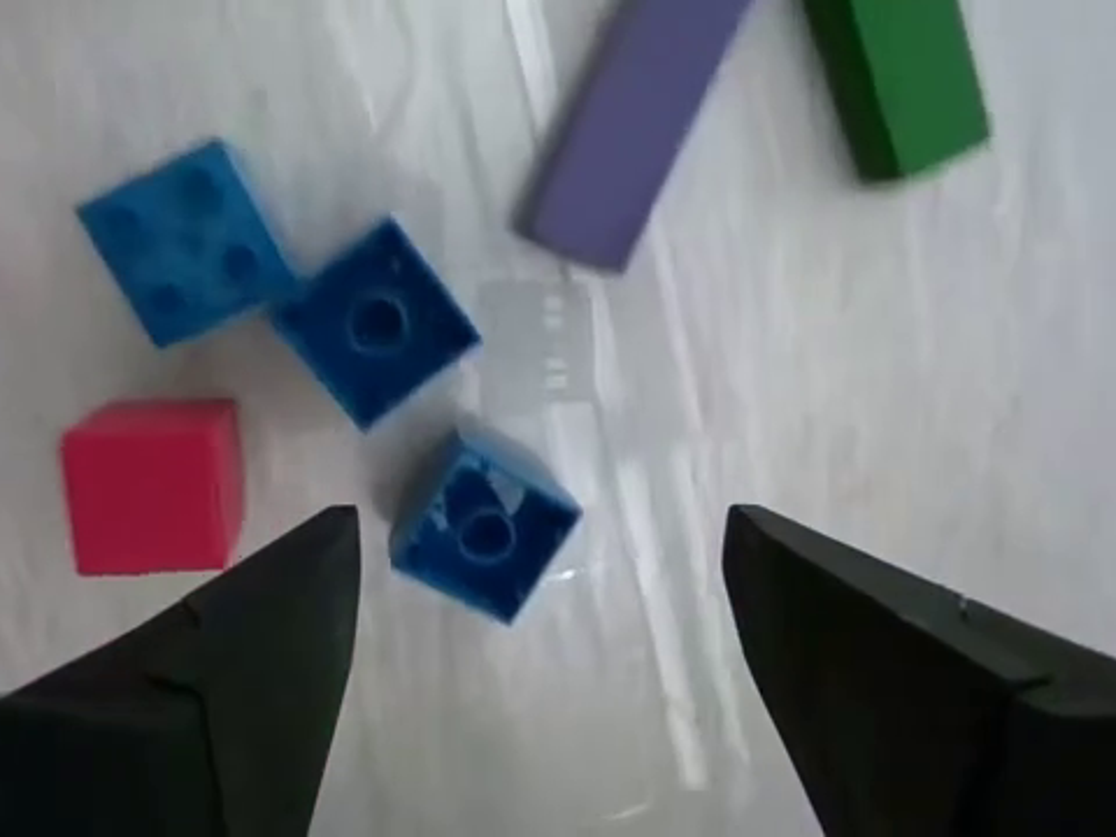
Question: Any idea how far the small green block at (x=891, y=43) is from the small red block at (x=152, y=452)? (Unit: m) Digits only.
Answer: 0.183

Question: Compute the depth of the small green block at (x=891, y=43) in camera coordinates. (Unit: m) Digits only.
Answer: 0.167

Question: Is the blue four-stud square block at (x=177, y=231) more than 0.075 m in width? Answer yes or no.
Answer: No.

Question: how far away is the small red block at (x=152, y=452) from the camera in this shot
(Unit: m) Digits only.
Answer: 0.154

